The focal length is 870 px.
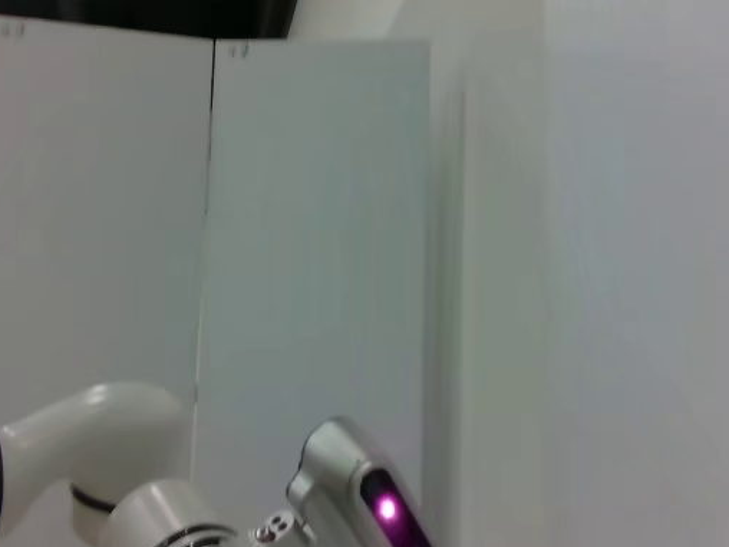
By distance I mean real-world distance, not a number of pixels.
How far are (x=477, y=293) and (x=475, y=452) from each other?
0.690 ft

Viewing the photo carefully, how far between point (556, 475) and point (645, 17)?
453mm

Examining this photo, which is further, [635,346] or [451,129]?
[451,129]

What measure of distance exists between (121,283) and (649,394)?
889 mm

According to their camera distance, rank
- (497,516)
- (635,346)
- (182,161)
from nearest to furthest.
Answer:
1. (635,346)
2. (497,516)
3. (182,161)

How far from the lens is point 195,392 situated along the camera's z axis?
132.8 cm

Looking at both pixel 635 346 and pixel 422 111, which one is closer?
pixel 635 346

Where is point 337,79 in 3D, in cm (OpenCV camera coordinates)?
(-4.1, -30.0, 135.8)

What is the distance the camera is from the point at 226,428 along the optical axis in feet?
4.25

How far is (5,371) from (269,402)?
41.3 centimetres

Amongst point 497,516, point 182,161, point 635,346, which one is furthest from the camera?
point 182,161

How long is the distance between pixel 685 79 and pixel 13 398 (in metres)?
1.07

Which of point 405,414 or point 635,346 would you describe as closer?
point 635,346

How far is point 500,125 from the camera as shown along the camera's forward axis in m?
1.09

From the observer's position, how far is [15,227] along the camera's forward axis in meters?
1.36

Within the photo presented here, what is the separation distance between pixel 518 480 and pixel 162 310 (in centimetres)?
63.8

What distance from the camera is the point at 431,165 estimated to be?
1366 mm

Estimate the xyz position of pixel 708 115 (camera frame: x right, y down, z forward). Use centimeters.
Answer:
(25.9, -11.9, 66.7)

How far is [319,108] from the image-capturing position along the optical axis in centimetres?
135.5

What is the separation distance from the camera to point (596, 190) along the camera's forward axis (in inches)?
32.94

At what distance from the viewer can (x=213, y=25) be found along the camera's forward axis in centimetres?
393.8

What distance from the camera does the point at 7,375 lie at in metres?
1.33

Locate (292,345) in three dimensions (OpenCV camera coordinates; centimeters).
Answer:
(-11.0, 10.9, 130.8)
